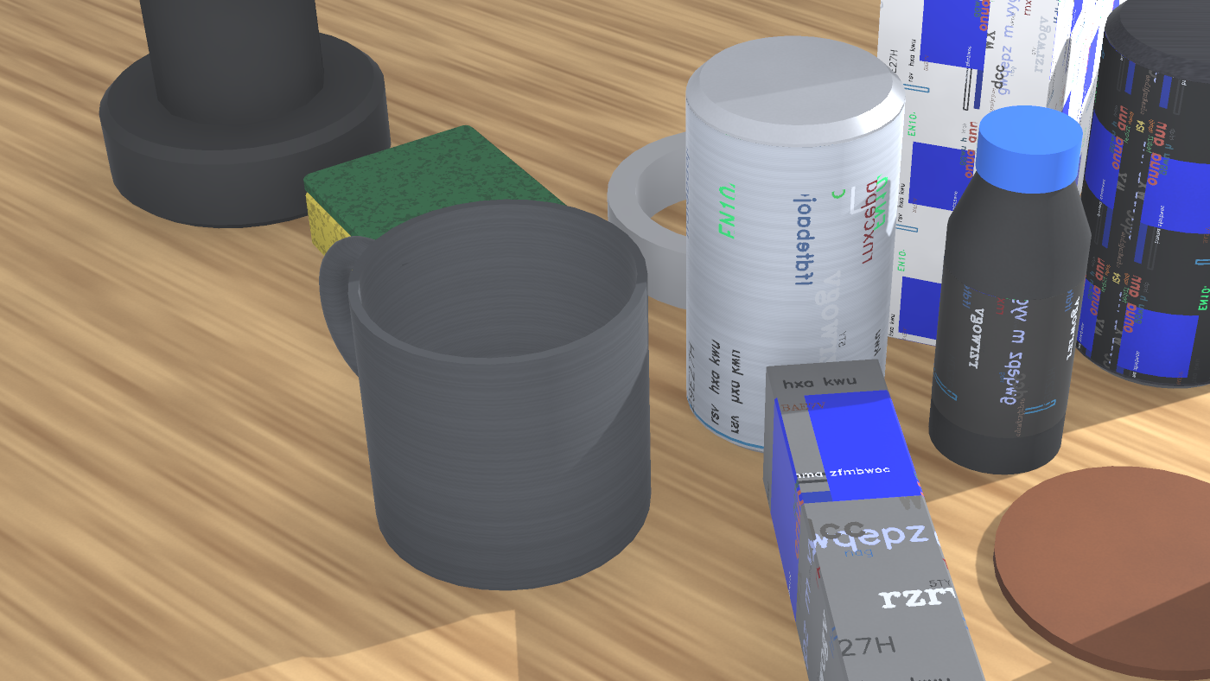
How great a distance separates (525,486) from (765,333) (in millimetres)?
94

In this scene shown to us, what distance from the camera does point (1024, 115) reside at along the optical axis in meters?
0.559

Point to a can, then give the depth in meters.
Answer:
(786, 219), 0.555 meters

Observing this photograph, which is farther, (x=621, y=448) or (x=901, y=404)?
(x=901, y=404)

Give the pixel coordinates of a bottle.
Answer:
(1011,295)

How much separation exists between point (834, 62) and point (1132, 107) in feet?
0.315

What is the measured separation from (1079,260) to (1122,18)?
8.6cm

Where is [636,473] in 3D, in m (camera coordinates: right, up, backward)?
(0.010, -0.040, -0.568)

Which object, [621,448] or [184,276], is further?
[184,276]

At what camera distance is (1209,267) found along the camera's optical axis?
23.70 inches

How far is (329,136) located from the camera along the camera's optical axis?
72.8 cm

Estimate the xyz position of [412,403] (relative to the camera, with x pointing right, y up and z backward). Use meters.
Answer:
(-0.054, -0.018, -0.530)

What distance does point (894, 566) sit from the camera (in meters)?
0.498

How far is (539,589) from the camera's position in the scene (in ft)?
1.844

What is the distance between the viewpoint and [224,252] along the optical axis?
2.367ft

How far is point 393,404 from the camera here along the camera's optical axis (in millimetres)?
536

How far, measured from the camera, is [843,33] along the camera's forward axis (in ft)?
2.827

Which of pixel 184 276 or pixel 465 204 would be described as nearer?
pixel 465 204
